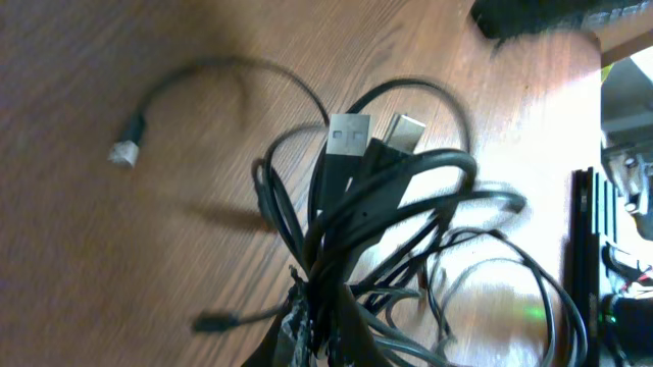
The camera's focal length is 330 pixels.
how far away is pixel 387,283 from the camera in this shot 0.262 metres.
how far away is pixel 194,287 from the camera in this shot 0.197 metres.
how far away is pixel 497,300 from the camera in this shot 0.314 metres.
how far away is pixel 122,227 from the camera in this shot 0.188 metres.
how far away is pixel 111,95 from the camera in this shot 0.203 metres.
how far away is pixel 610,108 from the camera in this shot 2.269 metres.
